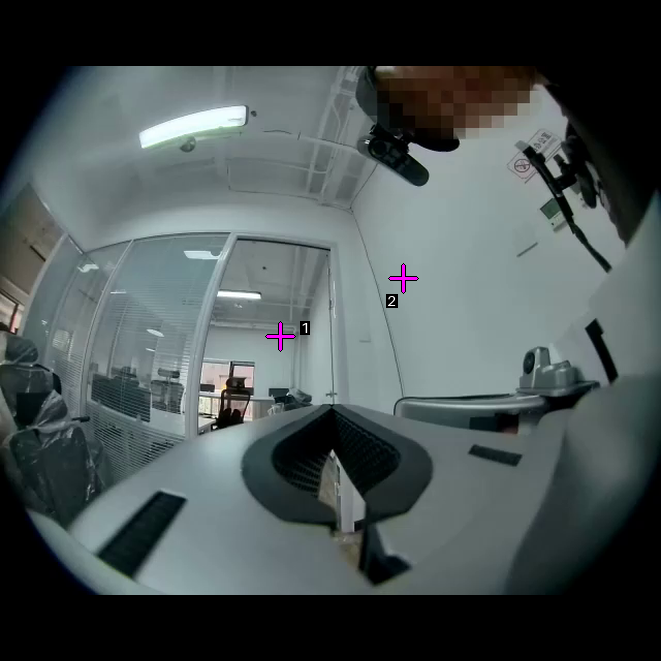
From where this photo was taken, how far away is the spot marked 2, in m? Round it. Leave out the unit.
0.9
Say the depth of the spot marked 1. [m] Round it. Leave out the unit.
4.9
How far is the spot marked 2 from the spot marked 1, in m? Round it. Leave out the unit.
4.6
